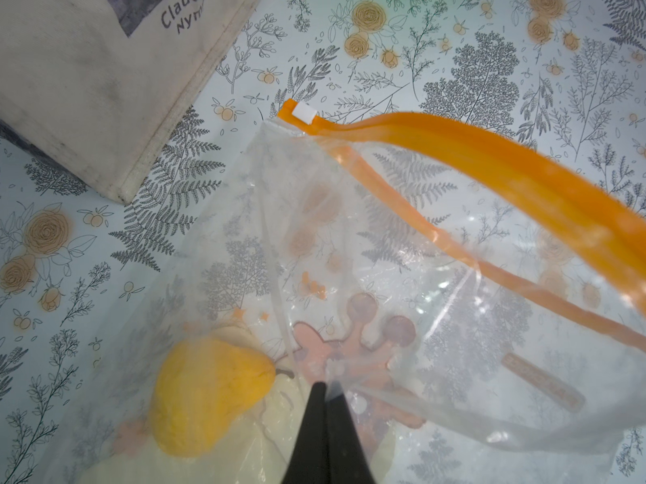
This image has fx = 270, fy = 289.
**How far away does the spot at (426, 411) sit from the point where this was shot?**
24.0 centimeters

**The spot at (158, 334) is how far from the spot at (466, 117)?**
36.9 centimeters

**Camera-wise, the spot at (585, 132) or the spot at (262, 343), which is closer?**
the spot at (262, 343)

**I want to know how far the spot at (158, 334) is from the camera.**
24.1 centimeters

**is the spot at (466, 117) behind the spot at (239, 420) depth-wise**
yes

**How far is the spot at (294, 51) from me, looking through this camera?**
29.8 centimeters

